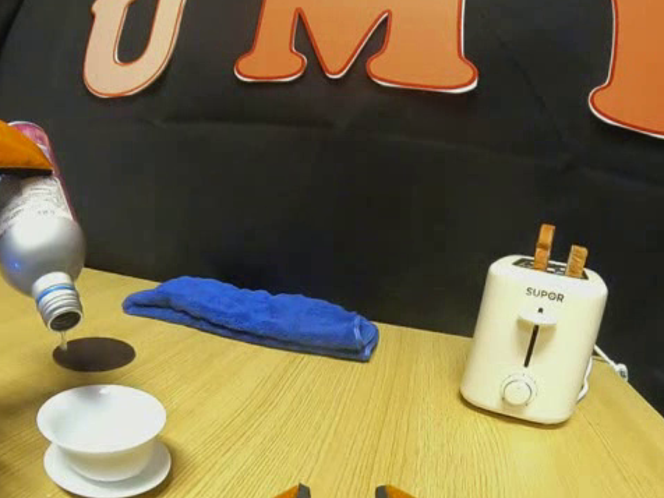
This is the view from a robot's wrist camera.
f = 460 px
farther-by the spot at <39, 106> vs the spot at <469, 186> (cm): 19
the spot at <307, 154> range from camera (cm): 60
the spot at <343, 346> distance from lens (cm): 50
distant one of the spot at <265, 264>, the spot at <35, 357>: spot at <265, 264>
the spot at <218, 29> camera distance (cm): 61
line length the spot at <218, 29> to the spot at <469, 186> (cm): 47
